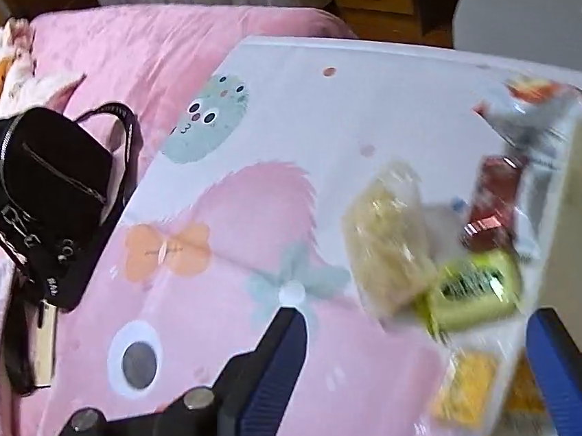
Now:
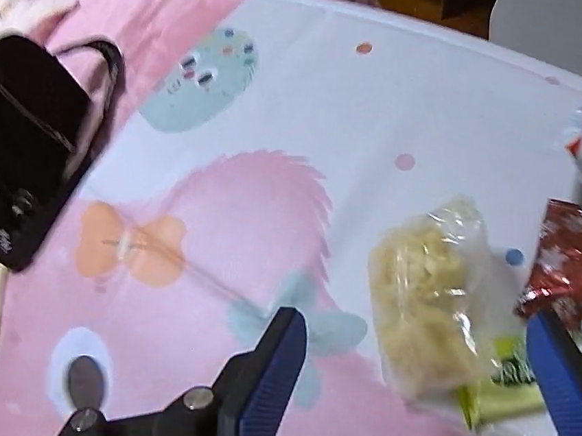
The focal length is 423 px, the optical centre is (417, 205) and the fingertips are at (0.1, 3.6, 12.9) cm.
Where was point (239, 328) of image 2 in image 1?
[256, 293]
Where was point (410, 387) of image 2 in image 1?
[384, 312]
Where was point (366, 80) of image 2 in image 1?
[333, 95]
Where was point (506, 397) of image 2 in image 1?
[457, 307]
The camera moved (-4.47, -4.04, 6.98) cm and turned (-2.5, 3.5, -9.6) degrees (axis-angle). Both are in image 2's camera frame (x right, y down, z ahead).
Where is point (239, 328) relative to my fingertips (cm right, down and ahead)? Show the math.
In image 1: (256, 293)
Lens distortion: too large to triangulate
Depth by eye: about 21.9 cm
Right of the camera: about -10.2 cm
Down from the camera: about 7.0 cm
Offset = (right, down, depth) - fingertips = (-10.2, 7.0, 21.9) - (0.1, 3.6, 12.9) = (-10.3, 3.4, 9.0) cm
Between the fingers? no
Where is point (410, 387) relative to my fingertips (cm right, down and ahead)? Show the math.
In image 1: (384, 312)
Lens distortion: too large to triangulate
Depth by eye: about 20.0 cm
Right of the camera: about -0.3 cm
Down from the camera: about 9.2 cm
Offset = (right, down, depth) - fingertips = (-0.3, 9.2, 20.0) - (0.1, 3.6, 12.9) = (-0.4, 5.6, 7.1) cm
Between the fingers? no
